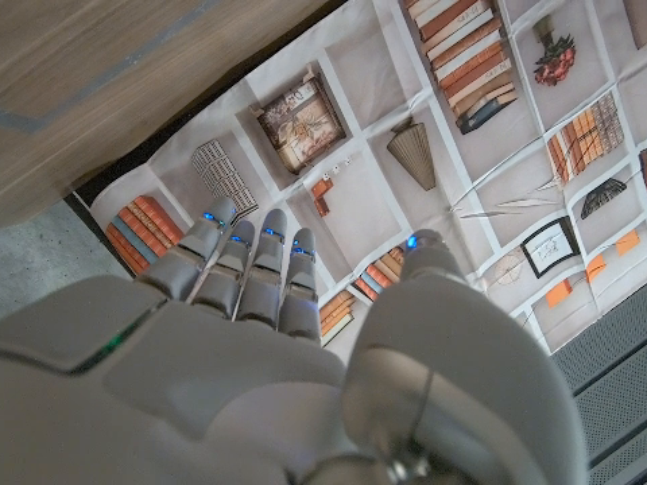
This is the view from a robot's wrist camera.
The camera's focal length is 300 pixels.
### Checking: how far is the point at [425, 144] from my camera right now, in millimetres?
587 mm.

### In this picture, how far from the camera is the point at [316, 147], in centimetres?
55.4 cm.

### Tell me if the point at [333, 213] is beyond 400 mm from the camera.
Yes.

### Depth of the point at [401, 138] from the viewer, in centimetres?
58.0 cm.

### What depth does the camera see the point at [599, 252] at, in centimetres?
73.1 cm.

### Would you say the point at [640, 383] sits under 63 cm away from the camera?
No.

